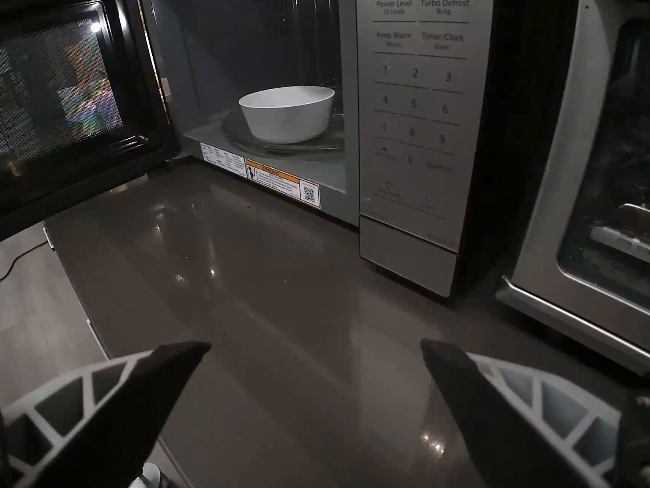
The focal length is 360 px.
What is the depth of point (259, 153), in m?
0.444
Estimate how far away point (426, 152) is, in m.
0.213
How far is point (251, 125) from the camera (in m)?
0.426
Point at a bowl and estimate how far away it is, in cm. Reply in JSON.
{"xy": [288, 112], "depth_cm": 38.7}
